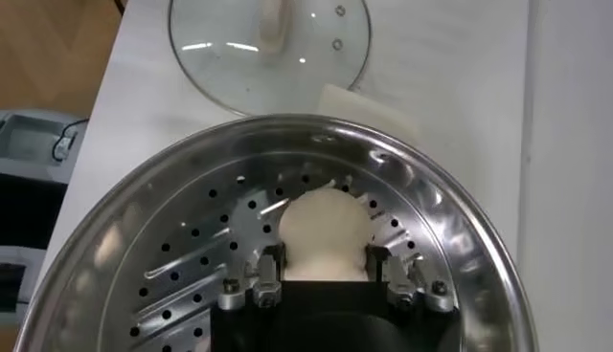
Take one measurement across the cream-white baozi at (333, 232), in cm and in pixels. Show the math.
Actual size ≈ 7.1 cm
Endpoints: (278, 232), (374, 232)
Size in the image = 374 - 278 = 96 px
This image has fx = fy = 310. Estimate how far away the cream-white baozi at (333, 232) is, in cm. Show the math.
Distance = focal length * actual size / size in the image = 310 * 7.1 / 96 = 22.9 cm
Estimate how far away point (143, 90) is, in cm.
40.8
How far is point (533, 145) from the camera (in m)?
0.456
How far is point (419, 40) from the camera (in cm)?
46.8
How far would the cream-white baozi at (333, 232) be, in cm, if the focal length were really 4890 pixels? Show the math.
Distance = focal length * actual size / size in the image = 4890 * 7.1 / 96 = 361.7 cm
